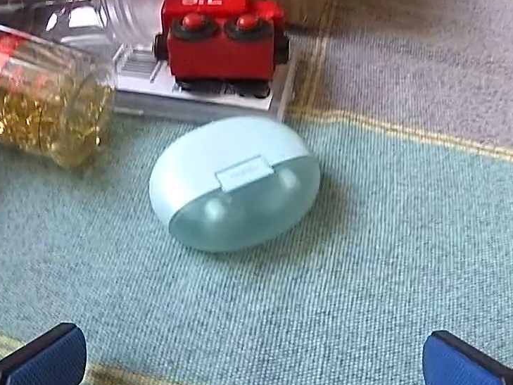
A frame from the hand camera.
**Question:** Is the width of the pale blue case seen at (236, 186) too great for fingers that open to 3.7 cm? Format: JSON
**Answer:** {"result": true}

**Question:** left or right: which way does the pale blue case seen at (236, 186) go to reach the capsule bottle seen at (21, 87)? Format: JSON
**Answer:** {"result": "left"}

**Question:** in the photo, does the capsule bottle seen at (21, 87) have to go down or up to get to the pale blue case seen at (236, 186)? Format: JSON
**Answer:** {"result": "down"}

